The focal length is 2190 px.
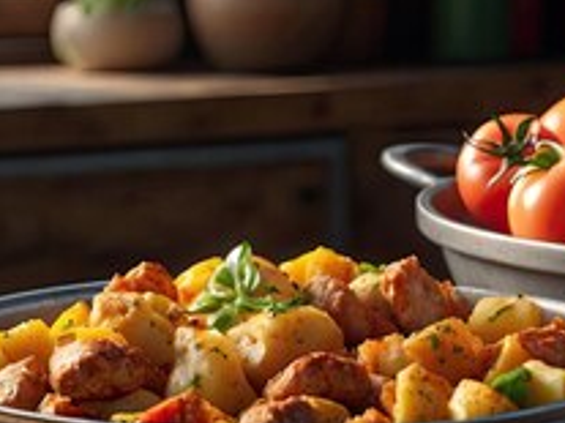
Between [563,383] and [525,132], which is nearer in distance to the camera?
[563,383]

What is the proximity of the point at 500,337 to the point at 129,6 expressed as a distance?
2.47 meters

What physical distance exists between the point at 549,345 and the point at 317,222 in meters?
2.21

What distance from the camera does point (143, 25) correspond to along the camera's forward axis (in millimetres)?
3413

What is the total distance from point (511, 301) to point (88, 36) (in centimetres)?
245

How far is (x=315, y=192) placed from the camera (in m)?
3.14

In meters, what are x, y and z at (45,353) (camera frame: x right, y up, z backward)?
(-0.11, -0.06, -0.99)

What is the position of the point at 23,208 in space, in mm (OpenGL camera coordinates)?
(-332, 3, -2872)

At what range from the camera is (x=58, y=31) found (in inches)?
137

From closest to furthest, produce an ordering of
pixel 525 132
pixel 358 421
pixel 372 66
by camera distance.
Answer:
pixel 358 421, pixel 525 132, pixel 372 66

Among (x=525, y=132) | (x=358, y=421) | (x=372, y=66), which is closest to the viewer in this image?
(x=358, y=421)

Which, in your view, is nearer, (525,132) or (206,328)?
(206,328)

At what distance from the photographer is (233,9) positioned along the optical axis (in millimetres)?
3453

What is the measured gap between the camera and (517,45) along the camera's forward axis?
3.91 metres

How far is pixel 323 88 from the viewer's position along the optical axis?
315cm

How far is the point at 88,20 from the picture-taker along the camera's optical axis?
3.42 meters

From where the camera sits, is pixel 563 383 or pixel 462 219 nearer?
pixel 563 383

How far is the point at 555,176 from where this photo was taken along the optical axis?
4.10ft

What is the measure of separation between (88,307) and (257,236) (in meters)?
1.99

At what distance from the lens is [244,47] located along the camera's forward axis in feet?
11.4

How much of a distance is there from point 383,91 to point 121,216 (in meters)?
0.47

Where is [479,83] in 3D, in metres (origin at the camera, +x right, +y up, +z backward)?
(0.30, 0.20, -3.34)

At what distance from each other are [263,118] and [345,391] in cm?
220
